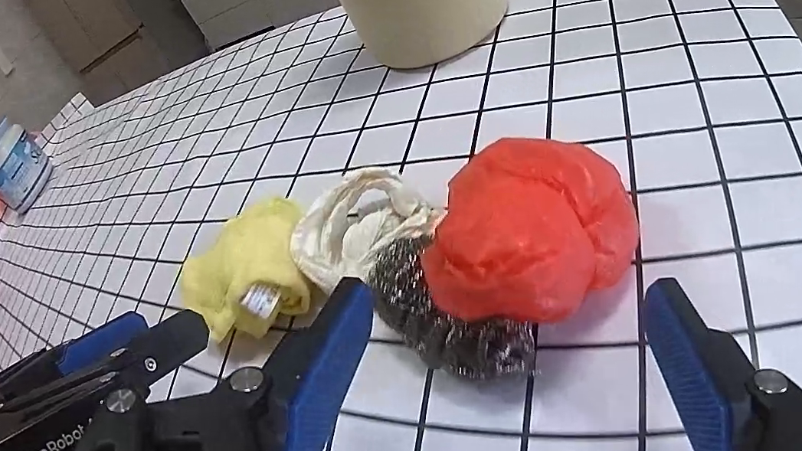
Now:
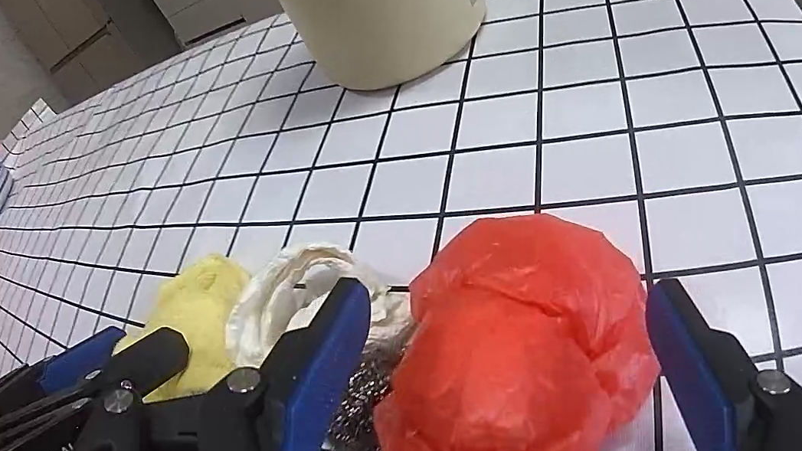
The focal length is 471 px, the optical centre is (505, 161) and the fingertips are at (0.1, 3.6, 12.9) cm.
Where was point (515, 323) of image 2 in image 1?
[527, 190]
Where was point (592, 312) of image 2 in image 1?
[584, 192]
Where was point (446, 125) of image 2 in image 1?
[475, 92]
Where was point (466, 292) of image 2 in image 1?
[489, 173]
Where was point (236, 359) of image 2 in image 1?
[299, 260]
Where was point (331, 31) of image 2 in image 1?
[380, 15]
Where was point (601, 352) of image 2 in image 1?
[592, 221]
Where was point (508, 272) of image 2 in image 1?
[522, 163]
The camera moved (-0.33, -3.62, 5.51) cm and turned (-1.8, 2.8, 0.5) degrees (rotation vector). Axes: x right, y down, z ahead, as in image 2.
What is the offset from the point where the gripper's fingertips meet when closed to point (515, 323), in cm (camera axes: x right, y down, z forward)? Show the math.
Same point in image 1: (527, 190)
Lens distortion: small
With the camera's turn undone = (527, 190) rotated by (1.8, -2.8, -0.5) degrees = (504, 175)
Parallax in y = 175 - 323 = -148 px
Pixels from centre = 175 - 161 = 14 px
Depth = (focal length * move down - pixels from centre * move ahead) / parallax = (471 * (-3.62) - 14 * 5.51) / (-148) = (-1705.02 - 77.14) / (-148) = -1782.16 / (-148) = 12.0 cm
Right of the camera ≈ 0.3 cm
Down from the camera ≈ 4.4 cm
From the fingertips = (right, down, depth) - fingertips = (0.3, 4.4, 12.0) - (0.1, 3.6, 12.9) = (0.2, 0.8, -0.9) cm
If I closed now, would that point be between the fingertips? yes
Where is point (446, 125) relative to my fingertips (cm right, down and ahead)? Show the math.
Same point in image 1: (475, 92)
Lens distortion: small
With the camera's turn undone = (475, 92) rotated by (1.8, -2.8, -0.5) degrees = (451, 77)
Parallax in y = 77 - 125 = -48 px
Pixels from centre = 77 - 161 = -84 px
Depth = (focal length * move down - pixels from centre * move ahead) / parallax = (471 * (-3.62) - (-84) * 5.51) / (-48) = (-1705.02 - (-462.84)) / (-48) = -1242.18 / (-48) = 25.9 cm
Right of the camera = (x - centre x) * depth / focal length = (446 - 505) * 25.9 / 471 = -3.2 cm
Down from the camera = (y - centre y) * depth / focal length = (125 - 161) * 25.9 / 471 = -2.0 cm
From the fingertips = (right, down, depth) - fingertips = (-3.2, -2.0, 25.9) - (0.1, 3.6, 12.9) = (-3.3, -5.6, 13.0) cm
If I closed now, would that point be between the fingertips? no
